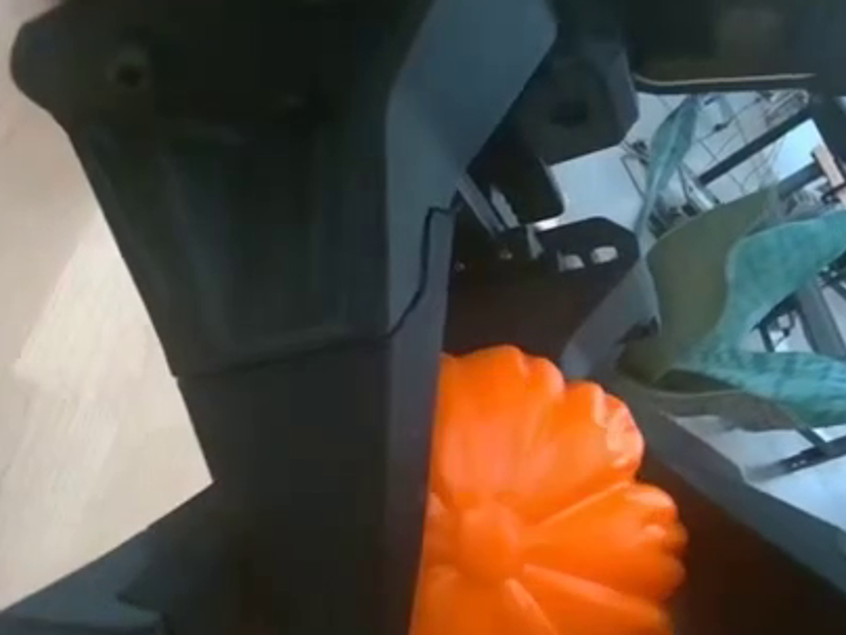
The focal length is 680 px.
Depth to the pumpkin, please.
A. 15 cm
B. 8 cm
C. 5 cm
B
Tell me if the pumpkin is further right than the fingers.
A. No
B. Yes
B
